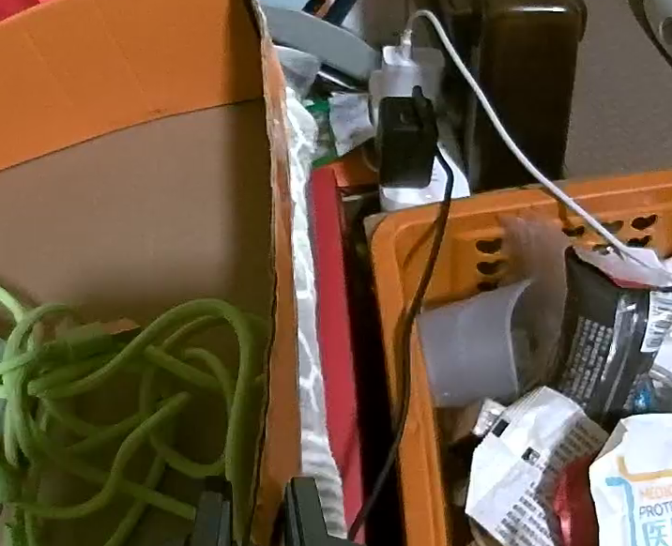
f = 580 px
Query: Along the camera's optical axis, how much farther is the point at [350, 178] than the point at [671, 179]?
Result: 17.9 centimetres.
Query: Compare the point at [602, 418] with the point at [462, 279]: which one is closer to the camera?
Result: The point at [602, 418].
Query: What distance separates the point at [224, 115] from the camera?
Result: 31.4 centimetres.
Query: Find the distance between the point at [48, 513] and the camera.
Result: 19.9 centimetres.
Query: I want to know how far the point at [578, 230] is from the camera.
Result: 30.9 centimetres.
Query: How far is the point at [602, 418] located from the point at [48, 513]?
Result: 25.2 centimetres.
